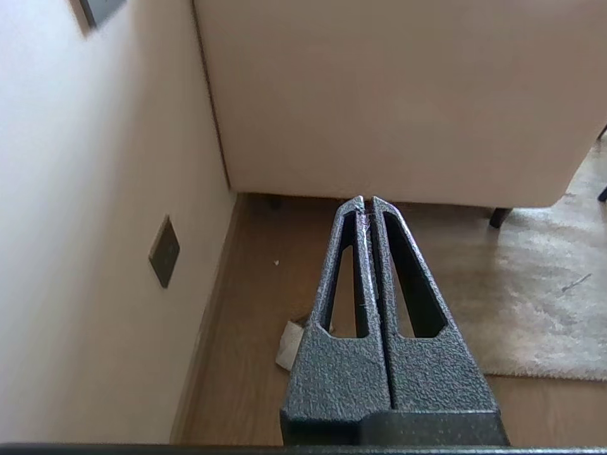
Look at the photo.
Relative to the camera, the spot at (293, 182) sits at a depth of 1.023m.
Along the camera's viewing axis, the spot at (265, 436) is 0.820m out.
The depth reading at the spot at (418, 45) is 0.745m.
